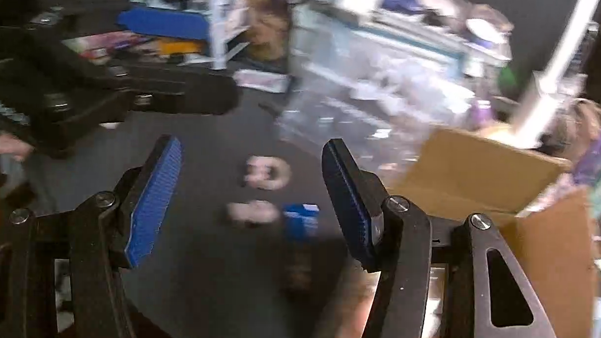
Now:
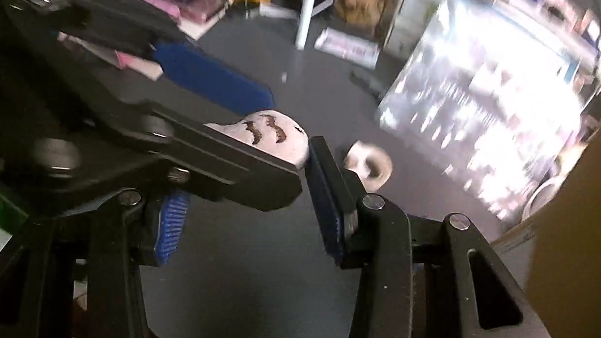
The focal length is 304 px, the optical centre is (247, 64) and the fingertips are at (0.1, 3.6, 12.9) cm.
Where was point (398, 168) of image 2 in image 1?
[296, 170]
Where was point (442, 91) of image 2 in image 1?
[330, 104]
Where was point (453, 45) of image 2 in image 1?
[335, 65]
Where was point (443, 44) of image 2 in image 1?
[326, 66]
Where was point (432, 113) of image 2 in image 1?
[324, 122]
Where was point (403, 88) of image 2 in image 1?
[295, 107]
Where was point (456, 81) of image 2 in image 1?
[340, 94]
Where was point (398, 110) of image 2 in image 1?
[293, 124]
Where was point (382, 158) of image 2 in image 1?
[277, 164]
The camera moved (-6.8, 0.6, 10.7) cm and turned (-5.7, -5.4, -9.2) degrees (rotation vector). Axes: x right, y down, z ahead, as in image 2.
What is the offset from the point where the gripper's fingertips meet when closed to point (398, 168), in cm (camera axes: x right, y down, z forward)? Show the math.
Match in image 1: (296, 170)
Lens distortion: too large to triangulate
Depth ≈ 25.0 cm
Right of the camera ≈ 14.3 cm
Down from the camera ≈ 9.8 cm
Offset = (right, down, depth) - fingertips = (14.3, 9.8, 25.0) - (0.1, 3.6, 12.9) = (14.2, 6.2, 12.1) cm
Would the fingertips close on that exact spot? no
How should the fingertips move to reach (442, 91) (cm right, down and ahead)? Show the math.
Match in image 1: (330, 104)
Lens distortion: too large to triangulate
Depth ≈ 26.7 cm
Right of the camera ≈ 20.2 cm
Down from the camera ≈ 2.8 cm
Offset = (right, down, depth) - fingertips = (20.2, 2.8, 26.7) - (0.1, 3.6, 12.9) = (20.1, -0.8, 13.8) cm
Would the fingertips close on that exact spot? no
